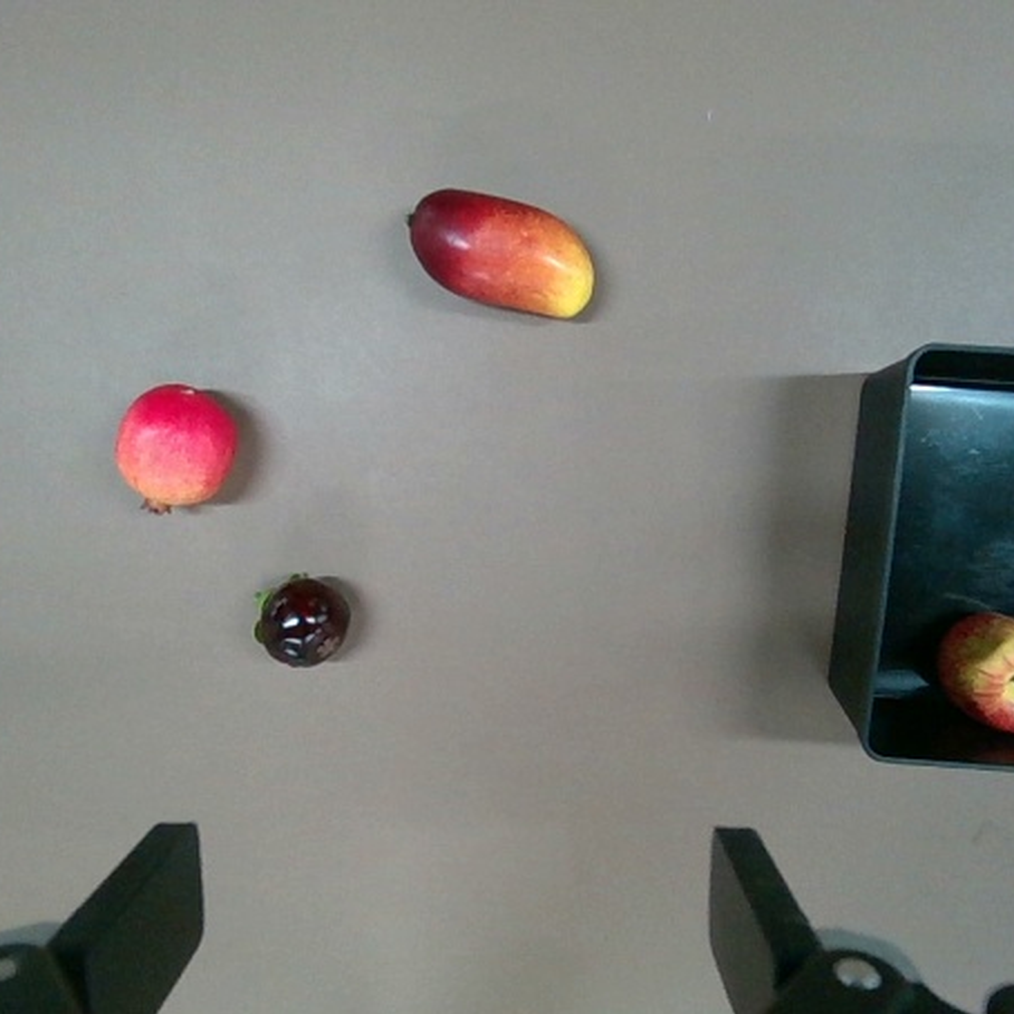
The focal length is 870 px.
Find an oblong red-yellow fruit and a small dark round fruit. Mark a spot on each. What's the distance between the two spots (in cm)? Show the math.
Oblong red-yellow fruit: pixel (503, 253), depth: about 52.5 cm
Small dark round fruit: pixel (304, 622), depth: about 57.3 cm
Difference in the image plane: about 26.3 cm
Depth difference = 57.3 - 52.5 = 4.8 cm
Straight-line distance = sqrt(difference in the image plane^2 + depth difference^2) = sqrt(26.3^2 + 4.8^2) = 26.7 cm
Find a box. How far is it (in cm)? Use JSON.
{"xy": [869, 559], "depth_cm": 51.8}
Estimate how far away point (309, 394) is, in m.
0.599
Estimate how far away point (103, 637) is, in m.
0.636
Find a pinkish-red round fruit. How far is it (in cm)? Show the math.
Pixel: (177, 445)
Edge pixels: (155, 508), (194, 390)
Size in the image = sqrt((194 - 155)^2 + (508 - 390)^2) = 124 px
Physical size: about 8.1 cm
Depth = focal length * physical size / size in the image = 870 * 8.1 / 124 = 56.8 cm
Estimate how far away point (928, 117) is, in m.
0.547
